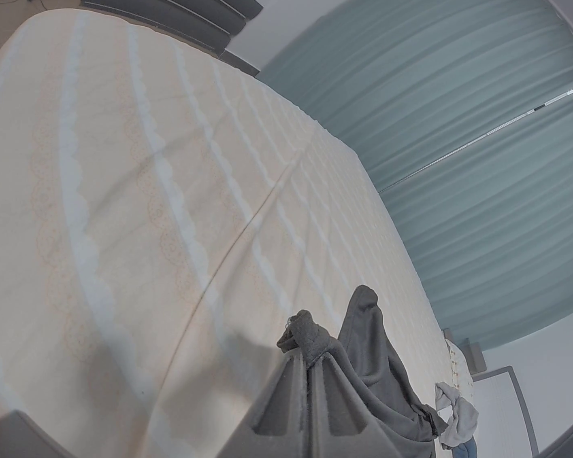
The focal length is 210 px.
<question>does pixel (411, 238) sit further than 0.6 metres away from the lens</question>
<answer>Yes.</answer>
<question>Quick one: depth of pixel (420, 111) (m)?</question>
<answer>1.22 metres.</answer>
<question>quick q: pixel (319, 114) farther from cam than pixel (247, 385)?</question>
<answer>Yes.</answer>
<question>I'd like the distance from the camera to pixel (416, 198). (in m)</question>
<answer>1.35 metres.</answer>
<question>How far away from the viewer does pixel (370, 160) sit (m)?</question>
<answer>1.48 metres.</answer>
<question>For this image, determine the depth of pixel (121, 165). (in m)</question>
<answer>0.13 metres.</answer>
